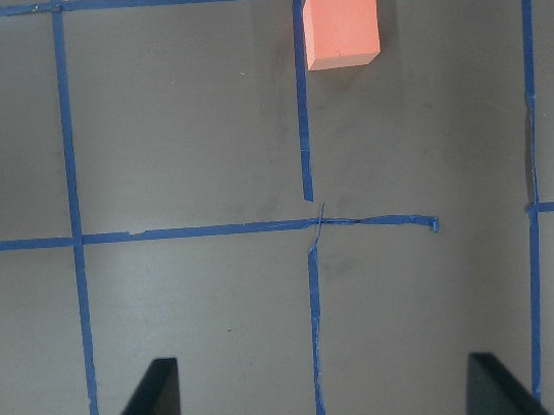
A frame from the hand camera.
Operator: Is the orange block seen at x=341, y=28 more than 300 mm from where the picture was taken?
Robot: yep
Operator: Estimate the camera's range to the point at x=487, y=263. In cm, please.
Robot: I'd estimate 50.6 cm.
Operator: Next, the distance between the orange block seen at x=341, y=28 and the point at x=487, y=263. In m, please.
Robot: Straight line: 0.290 m.
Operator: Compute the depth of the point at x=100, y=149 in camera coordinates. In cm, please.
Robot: It's about 49.3 cm away.
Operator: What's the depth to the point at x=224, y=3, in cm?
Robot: Somewhere near 47.8 cm.
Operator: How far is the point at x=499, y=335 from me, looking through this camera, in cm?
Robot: Roughly 51.4 cm from the viewpoint.
